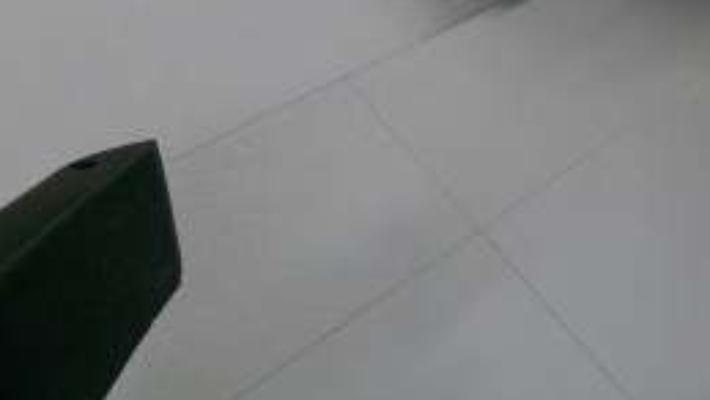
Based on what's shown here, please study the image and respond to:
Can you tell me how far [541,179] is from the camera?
24.6 cm

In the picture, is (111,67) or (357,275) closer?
(357,275)

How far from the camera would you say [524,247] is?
229 mm

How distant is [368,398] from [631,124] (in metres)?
0.17

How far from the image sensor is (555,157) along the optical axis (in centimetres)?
25.3

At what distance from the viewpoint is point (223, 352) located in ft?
0.67

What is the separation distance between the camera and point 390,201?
237 millimetres

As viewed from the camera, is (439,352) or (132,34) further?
(132,34)

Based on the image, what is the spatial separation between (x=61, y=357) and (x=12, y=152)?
0.647ft

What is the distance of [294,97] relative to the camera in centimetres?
26.2

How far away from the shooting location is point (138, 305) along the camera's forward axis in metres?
0.09

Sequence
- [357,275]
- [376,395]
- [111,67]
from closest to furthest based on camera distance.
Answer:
1. [376,395]
2. [357,275]
3. [111,67]

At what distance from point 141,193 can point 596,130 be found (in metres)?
0.23

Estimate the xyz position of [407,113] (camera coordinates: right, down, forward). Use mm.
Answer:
(23, -38, 260)

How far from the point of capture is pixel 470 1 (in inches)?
11.79

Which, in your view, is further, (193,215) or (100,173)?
(193,215)

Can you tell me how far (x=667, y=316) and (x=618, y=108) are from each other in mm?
103

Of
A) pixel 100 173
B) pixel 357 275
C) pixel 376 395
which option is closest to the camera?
pixel 100 173

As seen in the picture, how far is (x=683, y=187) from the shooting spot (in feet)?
0.81

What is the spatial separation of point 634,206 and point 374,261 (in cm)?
11.5

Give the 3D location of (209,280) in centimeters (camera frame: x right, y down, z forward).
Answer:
(-5.0, 2.9, 21.6)

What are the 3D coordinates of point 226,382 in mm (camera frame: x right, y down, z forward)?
(-41, 60, 199)

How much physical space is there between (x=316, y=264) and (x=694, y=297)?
0.491 ft
